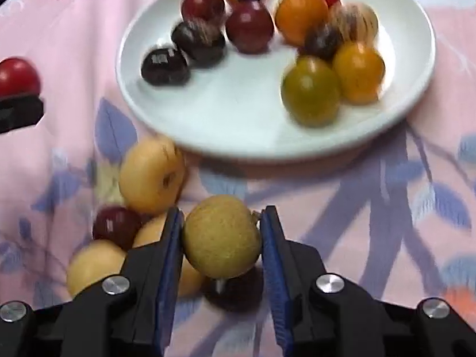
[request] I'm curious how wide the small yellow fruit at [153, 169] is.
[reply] 3.8 cm.
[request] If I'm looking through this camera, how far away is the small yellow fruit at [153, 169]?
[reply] 19.7 cm.
